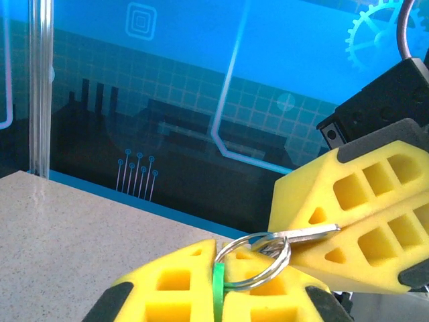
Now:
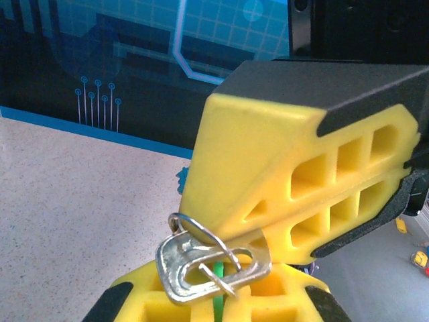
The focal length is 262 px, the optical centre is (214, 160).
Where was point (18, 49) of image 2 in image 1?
[78, 124]
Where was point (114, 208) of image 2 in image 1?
hidden
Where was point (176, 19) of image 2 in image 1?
[217, 106]
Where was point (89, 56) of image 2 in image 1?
[136, 132]
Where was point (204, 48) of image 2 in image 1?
[239, 131]
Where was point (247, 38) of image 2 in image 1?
[279, 125]
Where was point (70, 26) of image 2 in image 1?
[124, 107]
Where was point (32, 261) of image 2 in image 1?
out of view
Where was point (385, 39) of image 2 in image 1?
moved
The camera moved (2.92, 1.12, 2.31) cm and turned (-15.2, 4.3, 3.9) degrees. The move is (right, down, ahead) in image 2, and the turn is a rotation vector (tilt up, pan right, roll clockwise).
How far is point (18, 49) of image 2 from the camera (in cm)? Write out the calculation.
Same point in image 1: (78, 124)
Lens distortion: small
Corrected for the turn = (78, 124) rotated by (15.2, -4.3, -3.9) degrees = (36, 57)
Shift in x = 36 - 18 = 18 px
Pixels from centre = 36 - 214 = -178 px
Depth = (focal length * move right - pixels from centre * move ahead) / shift = (262 * 2.92 - (-178) * 2.31) / 18 = (765.04 - (-411.18)) / 18 = 1176.22 / 18 = 65.3 cm
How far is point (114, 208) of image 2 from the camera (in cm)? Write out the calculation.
Same point in image 1: hidden, so can't triangulate
Estimated depth: about 52.2 cm
